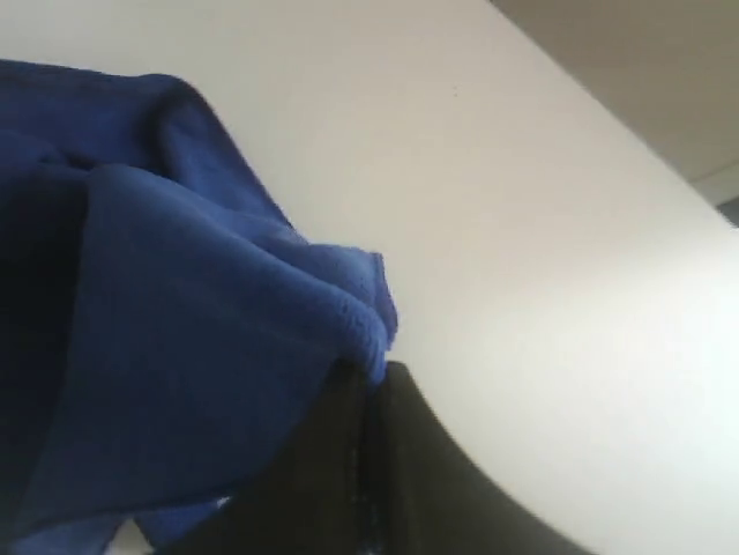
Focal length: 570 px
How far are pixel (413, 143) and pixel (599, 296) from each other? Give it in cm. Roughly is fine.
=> The distance of pixel (413, 143) from pixel (599, 296) is about 17 cm.
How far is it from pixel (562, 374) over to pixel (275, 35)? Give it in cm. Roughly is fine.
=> Measured in 3D, the distance from pixel (562, 374) to pixel (275, 35) is 30 cm.
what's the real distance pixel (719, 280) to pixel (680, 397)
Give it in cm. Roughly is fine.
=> From pixel (719, 280) to pixel (680, 397) it is 11 cm.
